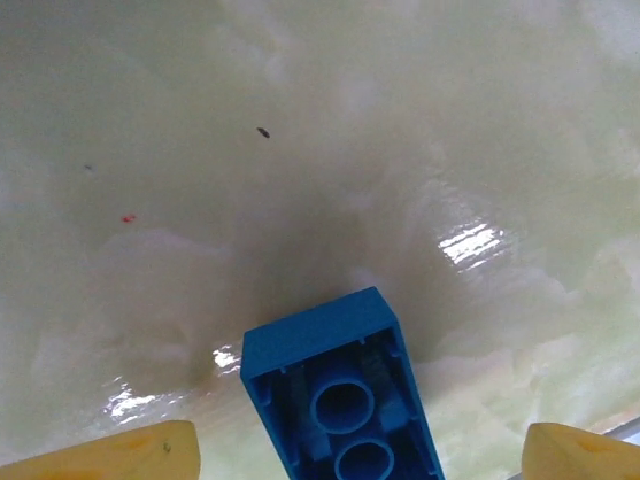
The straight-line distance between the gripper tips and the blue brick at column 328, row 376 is 1.2 cm.
